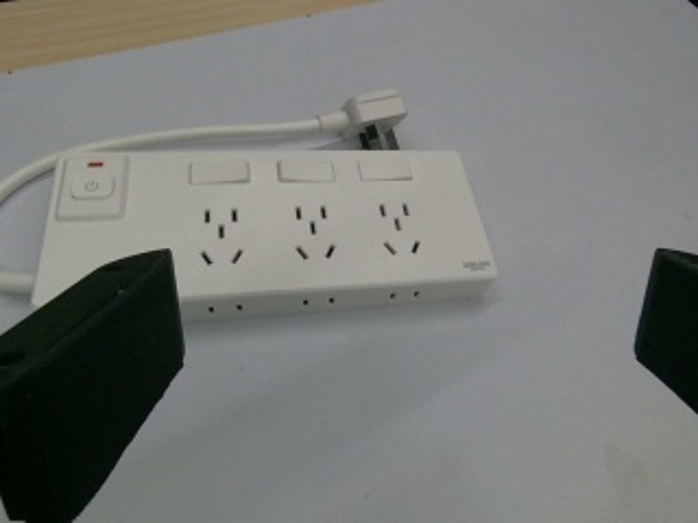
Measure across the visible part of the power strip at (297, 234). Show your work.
Actual size: about 20.9 cm
Opposite edges: (43, 237), (482, 232)
Size in the image = sqrt((482 - 43)^2 + (237 - 232)^2) = 439 px
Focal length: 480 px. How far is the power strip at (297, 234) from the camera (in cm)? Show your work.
Depth = focal length * actual size / size in the image = 480 * 20.9 / 439 = 22.9 cm
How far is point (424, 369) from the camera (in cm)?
23.7
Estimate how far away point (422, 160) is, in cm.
27.2
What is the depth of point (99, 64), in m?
0.297
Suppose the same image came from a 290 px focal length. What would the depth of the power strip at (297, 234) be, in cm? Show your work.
Depth = focal length * actual size / size in the image = 290 * 20.9 / 439 = 13.8 cm
